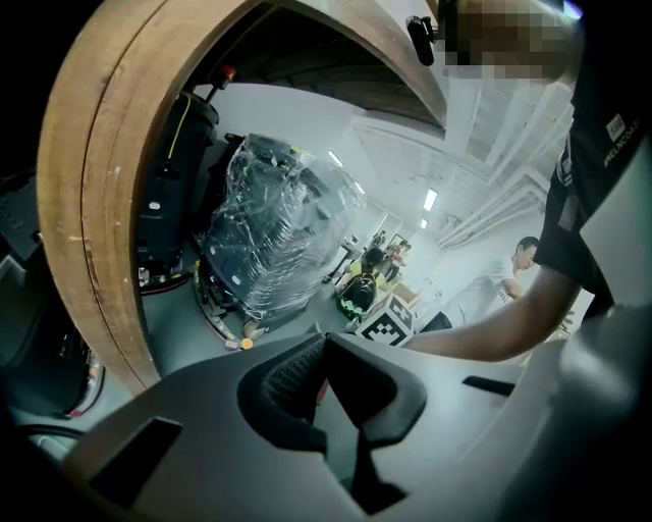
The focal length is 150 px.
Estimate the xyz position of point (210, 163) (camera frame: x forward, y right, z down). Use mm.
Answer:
(1121, -1104, -887)

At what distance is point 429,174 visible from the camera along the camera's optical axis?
8.706ft

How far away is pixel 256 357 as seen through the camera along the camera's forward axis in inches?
2.43

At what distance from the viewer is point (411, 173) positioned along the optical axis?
121.16 inches

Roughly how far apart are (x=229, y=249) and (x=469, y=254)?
4290mm

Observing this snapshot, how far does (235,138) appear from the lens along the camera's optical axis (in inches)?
36.69

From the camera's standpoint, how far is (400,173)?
3.418 meters

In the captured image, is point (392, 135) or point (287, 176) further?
point (392, 135)

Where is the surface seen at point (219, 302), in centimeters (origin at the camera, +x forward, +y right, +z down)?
(79.9, -64.5, 27.9)

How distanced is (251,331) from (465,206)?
13.650ft

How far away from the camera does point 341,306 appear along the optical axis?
1.866 m

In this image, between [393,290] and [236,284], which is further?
[393,290]

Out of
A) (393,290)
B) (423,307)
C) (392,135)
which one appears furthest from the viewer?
(393,290)

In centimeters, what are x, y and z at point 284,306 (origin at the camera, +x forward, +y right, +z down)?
(88.2, -24.9, 30.2)

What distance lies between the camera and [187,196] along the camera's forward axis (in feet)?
2.071

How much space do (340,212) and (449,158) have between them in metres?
2.193

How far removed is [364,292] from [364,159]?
13.161 ft

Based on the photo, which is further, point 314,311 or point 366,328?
point 314,311

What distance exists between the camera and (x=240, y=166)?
21.97 inches

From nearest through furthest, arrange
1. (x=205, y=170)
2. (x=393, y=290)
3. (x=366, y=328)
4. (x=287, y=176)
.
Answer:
(x=366, y=328), (x=287, y=176), (x=205, y=170), (x=393, y=290)

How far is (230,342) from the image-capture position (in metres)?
0.693

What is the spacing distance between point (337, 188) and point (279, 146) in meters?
0.277

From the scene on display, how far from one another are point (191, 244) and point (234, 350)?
3.702 feet
